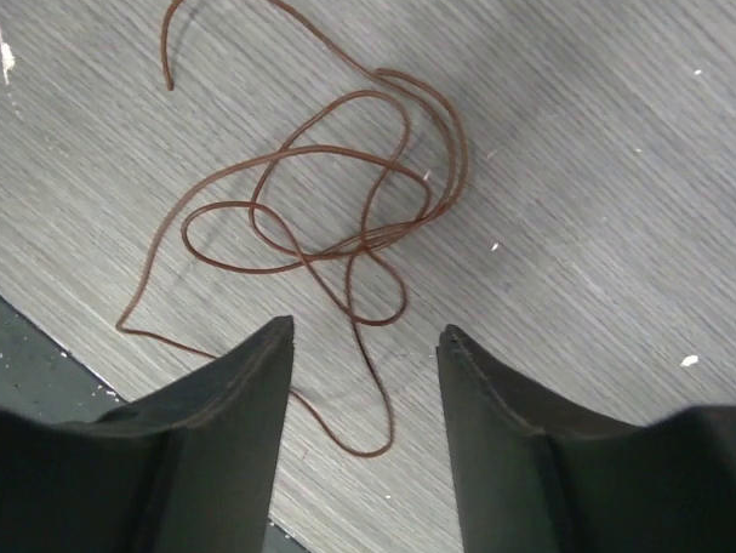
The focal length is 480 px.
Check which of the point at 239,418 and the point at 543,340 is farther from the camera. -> The point at 543,340
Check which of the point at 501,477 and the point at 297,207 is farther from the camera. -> The point at 297,207
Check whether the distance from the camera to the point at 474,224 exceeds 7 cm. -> Yes
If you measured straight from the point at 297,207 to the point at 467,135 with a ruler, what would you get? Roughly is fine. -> Around 7 cm
